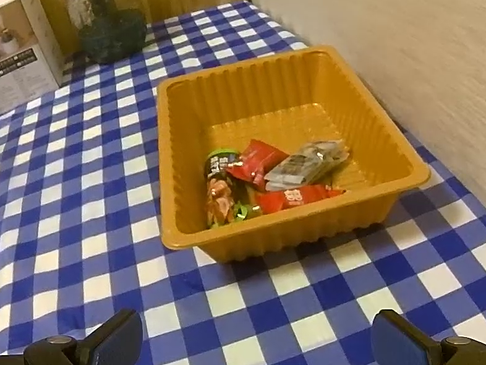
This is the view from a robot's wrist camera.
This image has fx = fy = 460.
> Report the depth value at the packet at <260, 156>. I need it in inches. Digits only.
18
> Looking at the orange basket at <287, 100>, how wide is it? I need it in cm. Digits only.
21
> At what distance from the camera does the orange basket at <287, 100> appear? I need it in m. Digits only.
0.55
